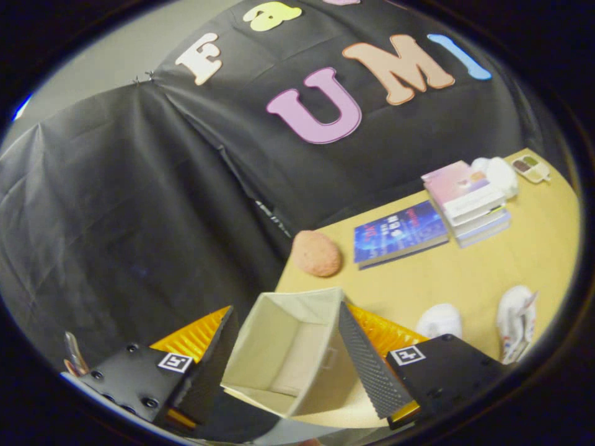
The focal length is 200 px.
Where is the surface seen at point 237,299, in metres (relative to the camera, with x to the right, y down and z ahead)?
(-0.245, 0.358, 0.751)

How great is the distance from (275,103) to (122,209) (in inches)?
28.44

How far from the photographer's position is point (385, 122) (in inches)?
23.65

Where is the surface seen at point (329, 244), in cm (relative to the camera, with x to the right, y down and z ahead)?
(9.6, 7.5, 59.8)

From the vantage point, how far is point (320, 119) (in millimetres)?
670

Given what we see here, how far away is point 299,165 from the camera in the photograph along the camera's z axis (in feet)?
2.70

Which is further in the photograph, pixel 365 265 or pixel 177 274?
pixel 177 274

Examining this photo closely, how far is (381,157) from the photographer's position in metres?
0.70

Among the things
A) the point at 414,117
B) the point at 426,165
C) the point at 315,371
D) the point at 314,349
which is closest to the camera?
the point at 315,371

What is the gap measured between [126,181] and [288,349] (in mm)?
813

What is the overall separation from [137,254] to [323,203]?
789 mm

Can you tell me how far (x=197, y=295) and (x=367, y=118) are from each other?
96.9 centimetres

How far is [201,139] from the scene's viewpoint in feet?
2.61

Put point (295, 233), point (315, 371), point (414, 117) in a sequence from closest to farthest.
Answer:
point (315, 371)
point (414, 117)
point (295, 233)

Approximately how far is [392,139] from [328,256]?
0.54 meters

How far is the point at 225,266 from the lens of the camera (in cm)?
75.4

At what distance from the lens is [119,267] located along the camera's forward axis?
1.512 ft

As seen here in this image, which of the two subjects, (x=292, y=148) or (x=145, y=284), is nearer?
(x=145, y=284)

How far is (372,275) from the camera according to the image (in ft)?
1.58

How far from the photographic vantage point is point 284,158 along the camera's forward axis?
819mm

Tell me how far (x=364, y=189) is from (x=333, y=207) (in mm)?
171

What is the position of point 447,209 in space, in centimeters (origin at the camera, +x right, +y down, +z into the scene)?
(34.9, -4.1, 37.8)

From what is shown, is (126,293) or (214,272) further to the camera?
(214,272)
